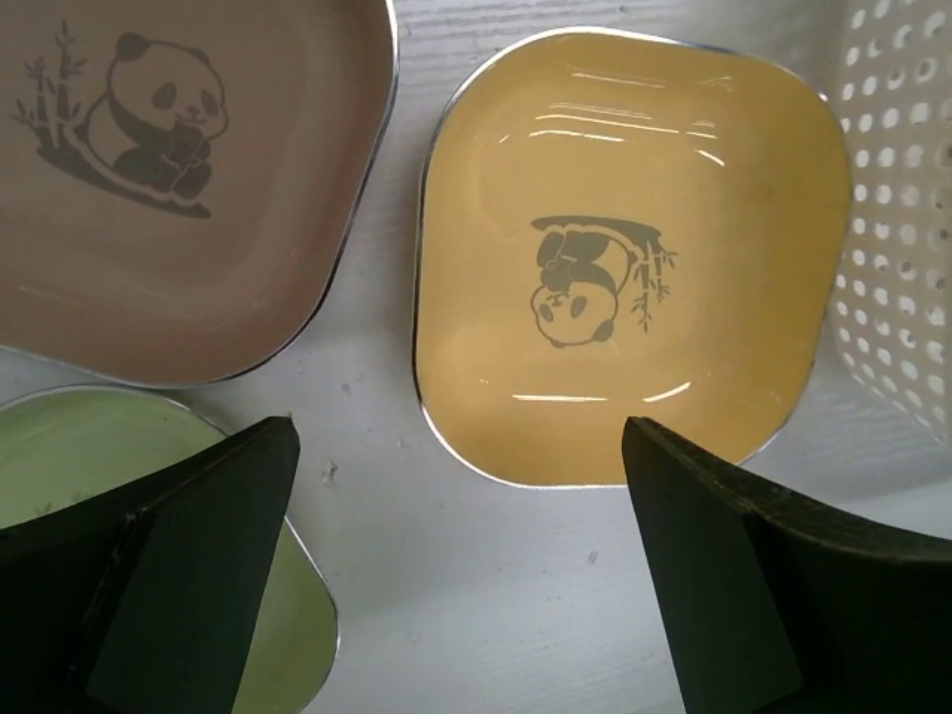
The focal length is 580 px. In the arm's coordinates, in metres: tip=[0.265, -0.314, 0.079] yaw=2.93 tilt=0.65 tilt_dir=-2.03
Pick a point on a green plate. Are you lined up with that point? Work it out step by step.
Green plate: at (78, 442)
Going straight down, the gripper lands at: (431, 363)
Error right in the image ≈ -0.124 m
Error up in the image ≈ -0.023 m
Image right, in the arm's axes = (cos(yaw), sin(yaw)) = (cos(2.93), sin(2.93)) = (-0.978, 0.210)
Image up, in the arm's axes = (-sin(yaw), cos(yaw)) = (-0.210, -0.978)
Move = error right × image right + error up × image up = -0.124 × (-0.978, 0.210) + (-0.023) × (-0.210, -0.978) = (0.126, -0.004) m
Goal = tip + move = (0.265, -0.314) + (0.126, -0.004) = (0.391, -0.318) m
Length of the move = √(0.126² + (-0.004)²) = 0.126 m
Lined up (within 0.02 m)? 0.126 ≥ 0.02, so no
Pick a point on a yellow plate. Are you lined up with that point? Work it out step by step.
Yellow plate: at (632, 219)
Going straight down, the gripper lands at: (431, 363)
Error right in the image ≈ 0.076 m
Error up in the image ≈ 0.050 m
Image right, in the arm's axes = (cos(yaw), sin(yaw)) = (cos(2.93), sin(2.93)) = (-0.978, 0.210)
Image up, in the arm's axes = (-sin(yaw), cos(yaw)) = (-0.210, -0.978)
Move = error right × image right + error up × image up = 0.076 × (-0.978, 0.210) + 0.050 × (-0.210, -0.978) = (-0.085, -0.033) m
Goal = tip + move = (0.265, -0.314) + (-0.085, -0.033) = (0.180, -0.347) m
Length of the move = √((-0.085)² + (-0.033)²) = 0.091 m
Lined up (within 0.02 m)? 0.091 ≥ 0.02, so no
